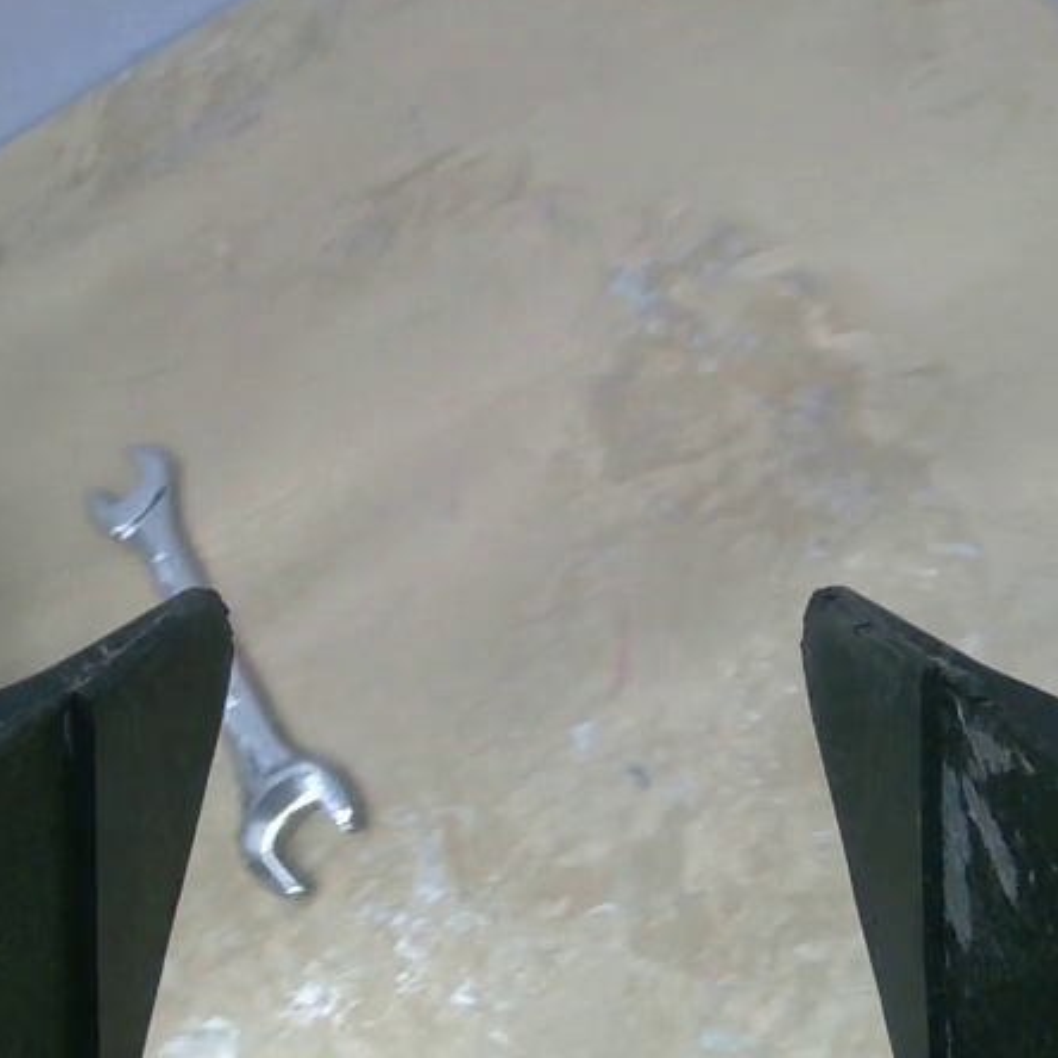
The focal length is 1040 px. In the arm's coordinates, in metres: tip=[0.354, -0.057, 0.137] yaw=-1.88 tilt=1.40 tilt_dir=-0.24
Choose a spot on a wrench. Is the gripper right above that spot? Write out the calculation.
Wrench: pixel (294, 785)
Spot straight below the gripper: (715, 793)
Gap right in the picture ≈ -0.118 m
Gap up in the picture ≈ 0.010 m
Picture right, in the arm's axes = (cos(yaw), sin(yaw)) = (cos(-1.88), sin(-1.88)) = (-0.304, -0.953)
Picture up, in the arm's axes = (-sin(yaw), cos(yaw)) = (0.953, -0.304)
Move = gap right × picture right + gap up × picture up = -0.118 × (-0.304, -0.953) + 0.010 × (0.953, -0.304) = (0.045, 0.109) m
Target = tip + move = (0.354, -0.057) + (0.045, 0.109) = (0.399, 0.052) m
Length of the move = √(0.045² + 0.109²) = 0.118 m
Lined up (within 0.02 m)? 0.118 ≥ 0.02, so no
